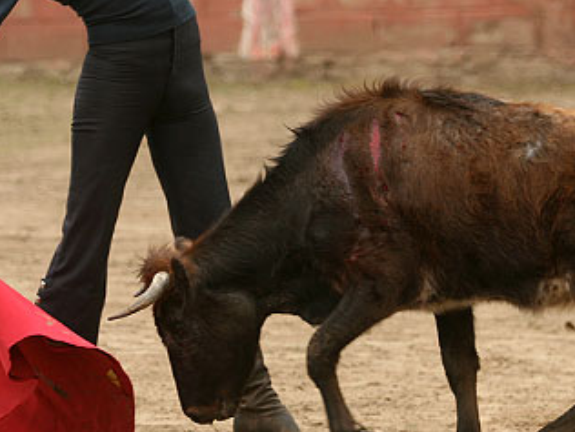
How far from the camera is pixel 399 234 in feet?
37.1

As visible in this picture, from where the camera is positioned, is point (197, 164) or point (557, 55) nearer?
point (197, 164)

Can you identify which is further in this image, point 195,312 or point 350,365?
point 350,365

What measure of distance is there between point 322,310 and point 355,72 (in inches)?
763

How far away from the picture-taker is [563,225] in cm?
1112

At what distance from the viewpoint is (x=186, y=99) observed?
40.2 feet

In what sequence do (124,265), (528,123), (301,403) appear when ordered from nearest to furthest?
(528,123) → (301,403) → (124,265)

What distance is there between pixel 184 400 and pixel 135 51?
108 centimetres

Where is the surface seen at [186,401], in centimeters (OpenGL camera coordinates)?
(-31, -57, -1186)

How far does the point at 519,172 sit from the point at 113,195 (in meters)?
1.52

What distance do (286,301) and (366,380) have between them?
2704mm

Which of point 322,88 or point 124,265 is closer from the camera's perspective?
point 124,265

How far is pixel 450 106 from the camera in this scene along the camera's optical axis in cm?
1162

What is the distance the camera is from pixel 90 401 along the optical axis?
11693mm

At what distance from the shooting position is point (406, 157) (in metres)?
11.4

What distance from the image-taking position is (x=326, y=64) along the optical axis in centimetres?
3134

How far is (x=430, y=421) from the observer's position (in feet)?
43.3

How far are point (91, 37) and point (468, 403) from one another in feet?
5.35

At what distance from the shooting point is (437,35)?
3106 cm

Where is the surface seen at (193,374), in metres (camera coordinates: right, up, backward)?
(-0.28, -0.48, -11.76)

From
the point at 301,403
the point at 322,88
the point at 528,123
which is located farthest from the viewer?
the point at 322,88

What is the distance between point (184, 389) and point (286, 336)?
4.30m

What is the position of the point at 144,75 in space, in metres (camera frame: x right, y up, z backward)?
(-0.44, 0.43, -11.96)
